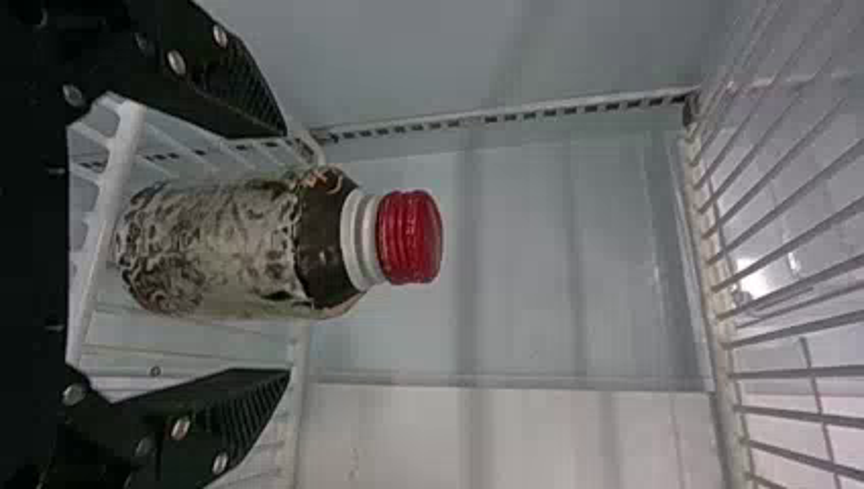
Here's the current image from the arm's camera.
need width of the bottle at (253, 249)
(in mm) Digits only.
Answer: 54
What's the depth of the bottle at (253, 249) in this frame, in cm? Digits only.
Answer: 16
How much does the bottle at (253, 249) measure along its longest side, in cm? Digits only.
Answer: 13
